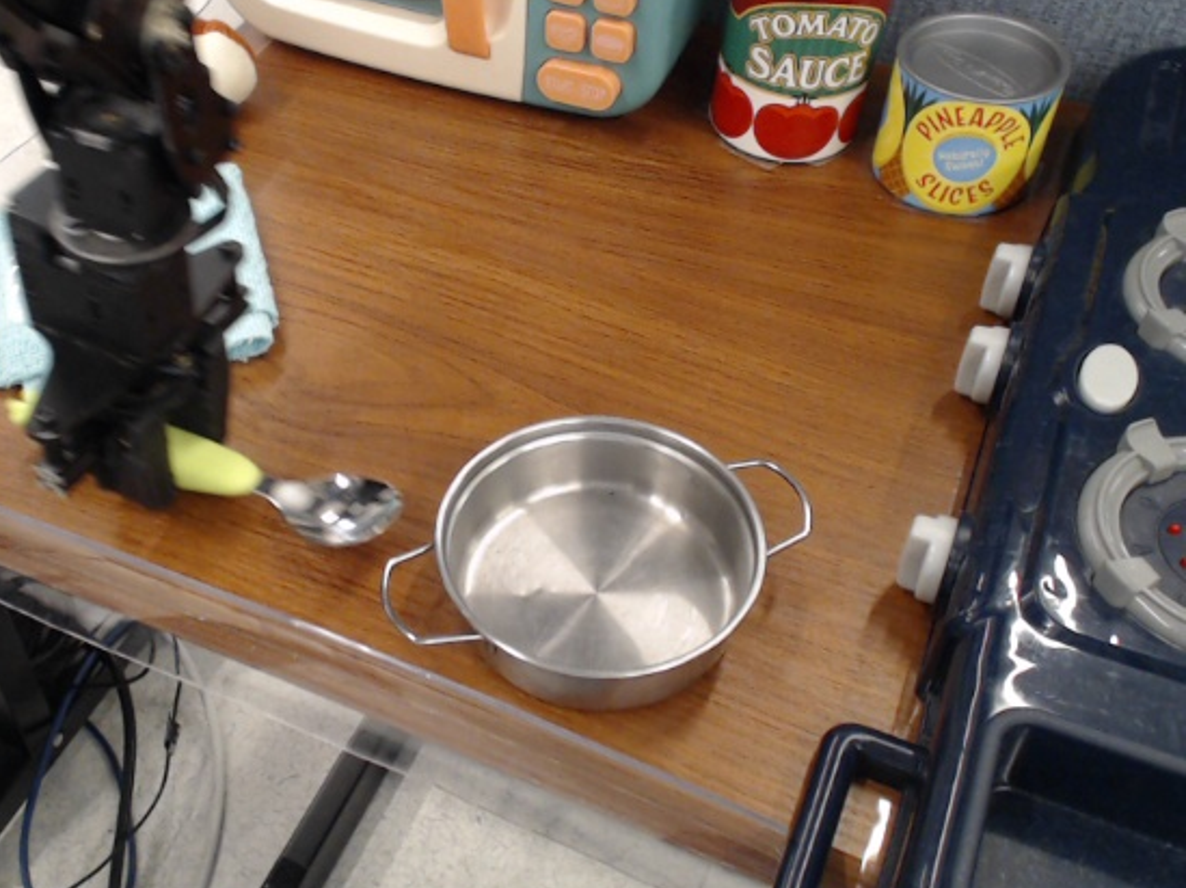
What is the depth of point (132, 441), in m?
0.411
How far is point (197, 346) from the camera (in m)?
0.439
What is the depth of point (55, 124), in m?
0.357
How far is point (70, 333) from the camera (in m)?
0.413
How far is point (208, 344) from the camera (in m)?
0.440
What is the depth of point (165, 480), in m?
0.441
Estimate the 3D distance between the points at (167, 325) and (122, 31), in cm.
11.6
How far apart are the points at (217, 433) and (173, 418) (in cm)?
1.8
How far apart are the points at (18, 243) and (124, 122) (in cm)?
6.1
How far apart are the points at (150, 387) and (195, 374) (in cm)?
2.5
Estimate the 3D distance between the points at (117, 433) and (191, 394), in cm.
4.9
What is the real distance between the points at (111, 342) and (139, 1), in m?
0.123
